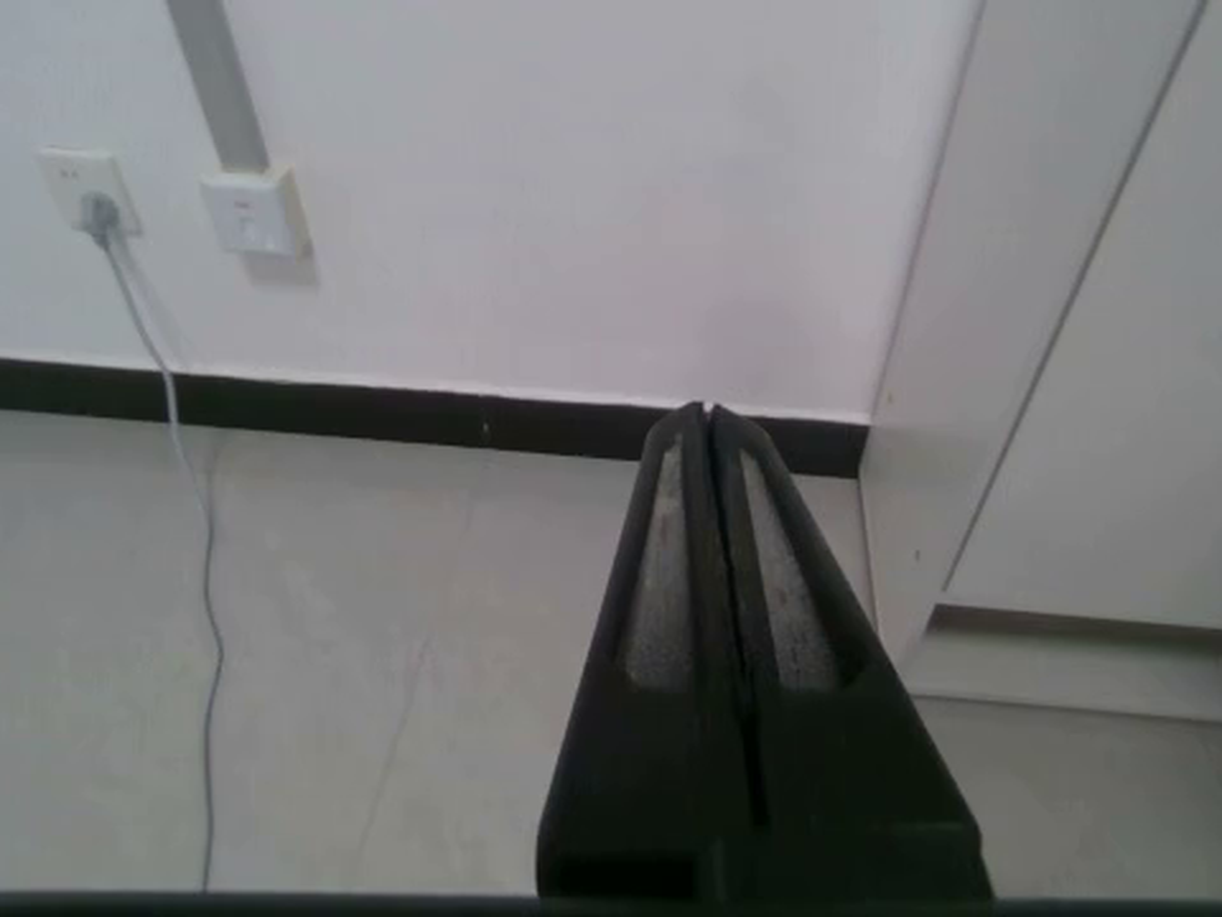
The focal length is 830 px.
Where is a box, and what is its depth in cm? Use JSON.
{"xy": [255, 210], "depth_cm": 63.1}
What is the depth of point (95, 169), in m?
0.64
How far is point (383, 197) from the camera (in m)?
0.65
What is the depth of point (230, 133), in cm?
60.6
